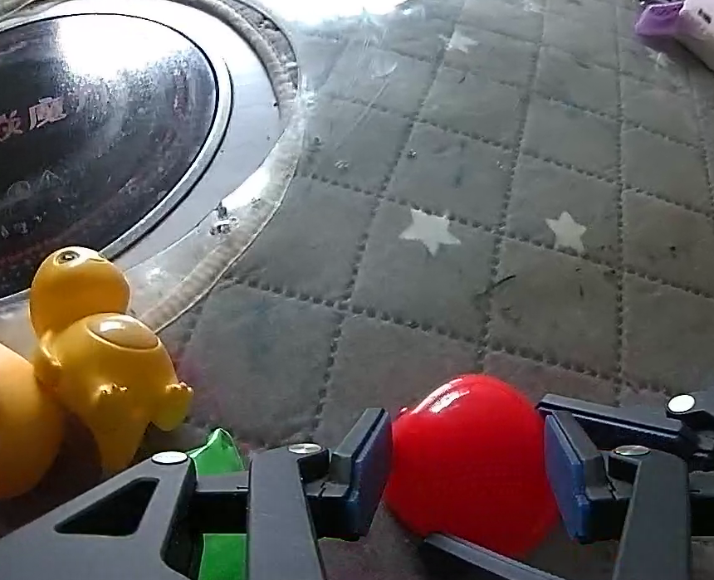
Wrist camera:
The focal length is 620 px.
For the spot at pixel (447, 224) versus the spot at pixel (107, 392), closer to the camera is the spot at pixel (107, 392).
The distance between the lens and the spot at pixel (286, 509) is 8.5 cm.
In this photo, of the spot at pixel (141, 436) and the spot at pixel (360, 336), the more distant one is the spot at pixel (360, 336).
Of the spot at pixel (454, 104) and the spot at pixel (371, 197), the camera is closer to the spot at pixel (371, 197).
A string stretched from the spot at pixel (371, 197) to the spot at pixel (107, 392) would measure 13.9 cm.
